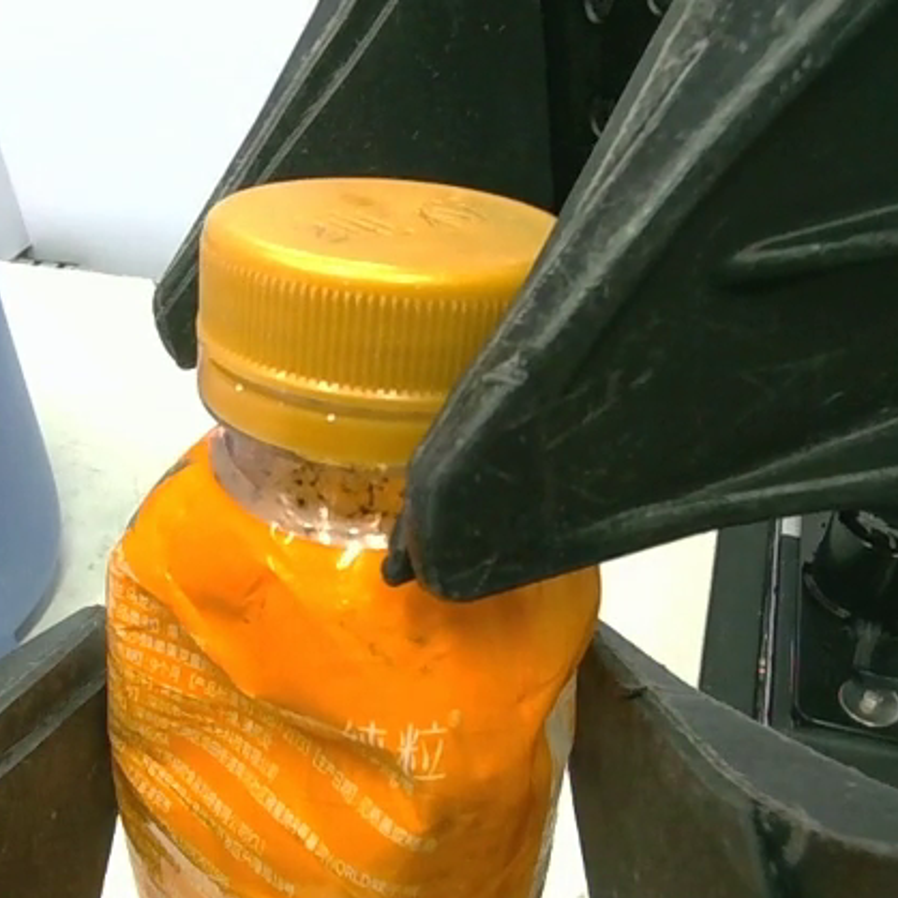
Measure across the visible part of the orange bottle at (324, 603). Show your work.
True size ≈ 5.9 cm
Edges: (108, 603), (599, 603)
Apparent size = 599 − 108 = 491 px
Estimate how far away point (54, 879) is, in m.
0.101
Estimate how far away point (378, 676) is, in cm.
9.4
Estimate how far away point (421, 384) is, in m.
0.085
